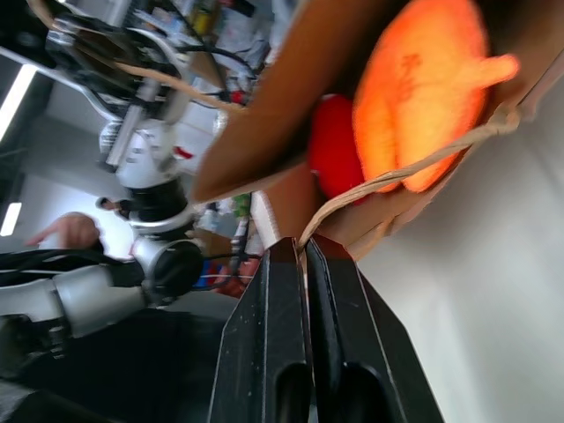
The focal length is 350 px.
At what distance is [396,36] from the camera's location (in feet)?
0.566

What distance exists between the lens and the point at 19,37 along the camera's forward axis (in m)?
0.196

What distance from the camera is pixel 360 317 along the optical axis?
0.062 metres

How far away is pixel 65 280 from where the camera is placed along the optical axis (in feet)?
1.063

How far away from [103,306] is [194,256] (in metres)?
0.096

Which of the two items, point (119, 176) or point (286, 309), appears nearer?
point (286, 309)

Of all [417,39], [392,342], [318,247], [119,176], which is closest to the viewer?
[392,342]

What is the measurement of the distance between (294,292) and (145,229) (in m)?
0.295

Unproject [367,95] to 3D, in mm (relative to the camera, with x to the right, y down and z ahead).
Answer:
(50, -64, 192)

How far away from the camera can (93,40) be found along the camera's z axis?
8.10 inches

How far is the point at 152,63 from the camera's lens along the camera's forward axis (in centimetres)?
24.5

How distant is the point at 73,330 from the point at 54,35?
0.250m

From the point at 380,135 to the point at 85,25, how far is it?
0.601 ft

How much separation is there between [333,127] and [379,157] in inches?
1.48

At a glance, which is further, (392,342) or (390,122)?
(390,122)

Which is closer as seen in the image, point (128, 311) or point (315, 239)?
point (315, 239)

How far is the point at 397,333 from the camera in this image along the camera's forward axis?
0.203 ft

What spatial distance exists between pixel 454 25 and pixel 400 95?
0.121 feet

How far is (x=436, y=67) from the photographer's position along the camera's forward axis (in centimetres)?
15.9

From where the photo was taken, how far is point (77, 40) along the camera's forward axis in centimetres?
20.1

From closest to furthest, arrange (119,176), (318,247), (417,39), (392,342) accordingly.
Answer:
(392,342) → (318,247) → (417,39) → (119,176)

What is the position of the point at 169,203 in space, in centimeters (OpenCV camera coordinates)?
(-10.3, -0.7, 33.2)

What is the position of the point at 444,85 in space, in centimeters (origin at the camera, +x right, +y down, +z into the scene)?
(7.6, -5.7, 15.7)
